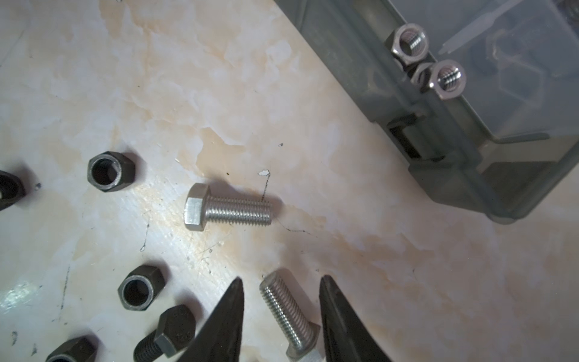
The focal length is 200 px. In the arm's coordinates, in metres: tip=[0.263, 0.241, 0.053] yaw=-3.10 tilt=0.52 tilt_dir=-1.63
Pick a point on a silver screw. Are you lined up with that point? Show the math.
Silver screw: at (288, 313)
Spot straight below the gripper: (276, 255)
Gap right in the picture ≈ 0.007 m
Gap up in the picture ≈ -0.027 m
Picture right, in the arm's axes = (cos(yaw), sin(yaw)) = (cos(-3.10), sin(-3.10)) = (-0.999, -0.042)
Picture up, in the arm's axes = (-sin(yaw), cos(yaw)) = (0.042, -0.999)
Move = gap right · picture right + gap up · picture up = 0.007 · (-0.999, -0.042) + (-0.027) · (0.042, -0.999) = (-0.008, 0.027) m
New position = tip + move = (0.263, 0.241) + (-0.008, 0.027) = (0.255, 0.268) m
Length of the move = √((-0.008)² + 0.027²) = 0.028 m
Lined up (within 0.02 m)? 0.028 ≥ 0.02, so no
